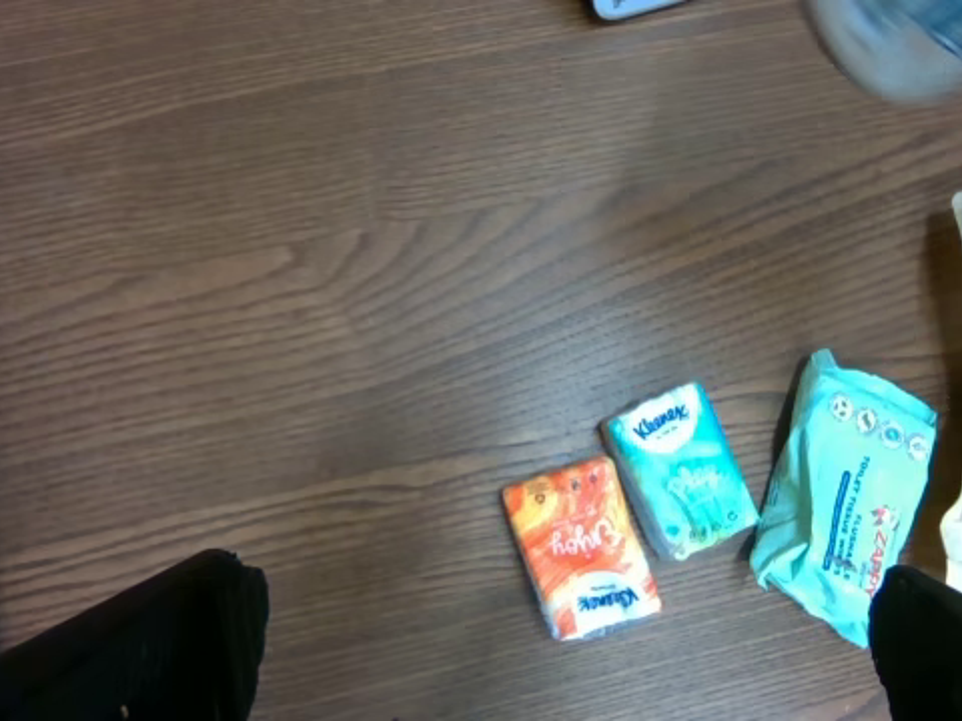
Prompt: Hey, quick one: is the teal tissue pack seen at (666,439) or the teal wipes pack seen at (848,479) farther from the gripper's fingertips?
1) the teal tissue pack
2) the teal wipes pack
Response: 2) the teal wipes pack

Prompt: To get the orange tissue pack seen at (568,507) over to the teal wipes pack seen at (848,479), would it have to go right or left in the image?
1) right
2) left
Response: 1) right

